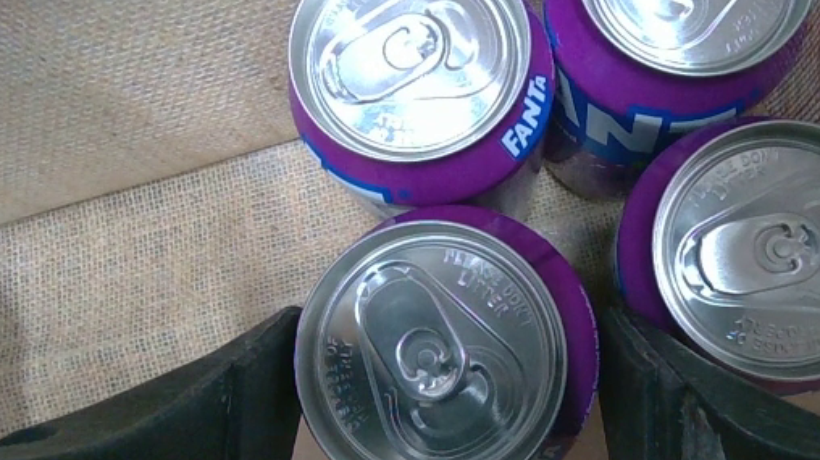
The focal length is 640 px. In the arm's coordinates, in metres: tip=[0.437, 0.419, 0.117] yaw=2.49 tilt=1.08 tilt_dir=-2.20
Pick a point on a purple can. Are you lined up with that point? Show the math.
Purple can: pixel (435, 363)
Where the gripper would land if it went straight down: (457, 319)
Error right in the image ≈ -0.003 m
Error up in the image ≈ -0.011 m
Image right, in the arm's axes = (cos(yaw), sin(yaw)) = (cos(2.49), sin(2.49)) = (-0.795, 0.606)
Image up, in the arm's axes = (-sin(yaw), cos(yaw)) = (-0.606, -0.795)
Move = error right × image right + error up × image up = -0.003 × (-0.795, 0.606) + (-0.011) × (-0.606, -0.795) = (0.009, 0.007) m
Target = tip + move = (0.437, 0.419) + (0.009, 0.007) = (0.446, 0.426) m
Distance to move = √(0.009² + 0.007²) = 0.011 m
Lined up (within 0.02 m)? 0.011 < 0.02, so yes
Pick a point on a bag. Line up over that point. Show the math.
Bag: pixel (120, 33)
Where the gripper would land if it went straight down: (457, 319)
Error right in the image ≈ -0.090 m
Error up in the image ≈ 0.076 m
Image right, in the arm's axes = (cos(yaw), sin(yaw)) = (cos(2.49), sin(2.49)) = (-0.795, 0.606)
Image up, in the arm's axes = (-sin(yaw), cos(yaw)) = (-0.606, -0.795)
Move = error right × image right + error up × image up = -0.090 × (-0.795, 0.606) + 0.076 × (-0.606, -0.795) = (0.025, -0.115) m
Target = tip + move = (0.437, 0.419) + (0.025, -0.115) = (0.462, 0.304) m
Distance to move = √(0.025² + (-0.115)²) = 0.118 m
Lined up before the move (within 0.02 m)? 0.118 ≥ 0.02, so no
